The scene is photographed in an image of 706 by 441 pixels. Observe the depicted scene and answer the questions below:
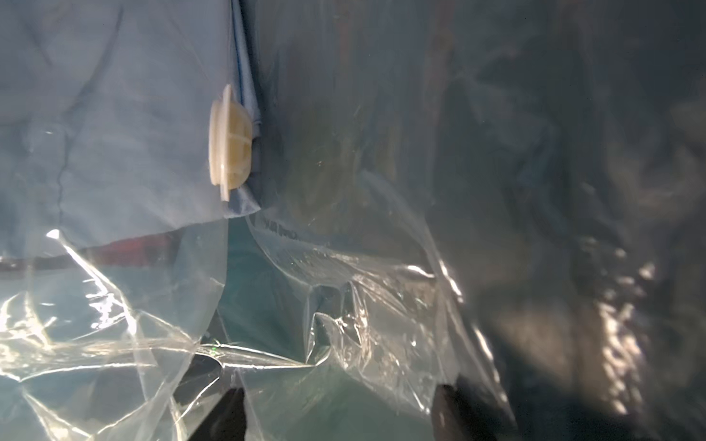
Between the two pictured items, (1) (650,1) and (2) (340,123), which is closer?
(1) (650,1)

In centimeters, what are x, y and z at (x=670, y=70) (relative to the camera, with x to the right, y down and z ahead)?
(4.4, -2.0, 4.9)

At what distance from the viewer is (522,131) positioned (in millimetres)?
66

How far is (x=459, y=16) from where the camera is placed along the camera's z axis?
73mm

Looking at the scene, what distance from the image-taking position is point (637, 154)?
5.3 centimetres

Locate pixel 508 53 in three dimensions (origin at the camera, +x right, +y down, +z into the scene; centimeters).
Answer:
(3.0, -3.0, 6.5)

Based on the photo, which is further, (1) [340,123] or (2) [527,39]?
(1) [340,123]

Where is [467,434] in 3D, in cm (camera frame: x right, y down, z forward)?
(2.5, 4.4, 7.2)

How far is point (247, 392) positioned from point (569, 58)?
8.70 inches

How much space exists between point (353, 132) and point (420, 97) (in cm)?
3.0

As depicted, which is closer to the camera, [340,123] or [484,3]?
[484,3]

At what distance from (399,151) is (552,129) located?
0.126ft

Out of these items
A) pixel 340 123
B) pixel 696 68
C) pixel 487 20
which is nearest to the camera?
pixel 696 68

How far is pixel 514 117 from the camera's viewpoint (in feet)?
0.217

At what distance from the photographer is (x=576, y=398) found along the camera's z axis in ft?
0.214

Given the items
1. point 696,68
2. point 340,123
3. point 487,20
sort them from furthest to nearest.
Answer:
point 340,123
point 487,20
point 696,68

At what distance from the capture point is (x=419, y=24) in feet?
0.267

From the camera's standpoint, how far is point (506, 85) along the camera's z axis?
6.7cm

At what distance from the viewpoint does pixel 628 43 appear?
52 mm

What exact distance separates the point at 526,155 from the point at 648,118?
0.018m

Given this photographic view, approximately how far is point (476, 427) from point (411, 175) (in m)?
0.059

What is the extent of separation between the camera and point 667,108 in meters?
0.050
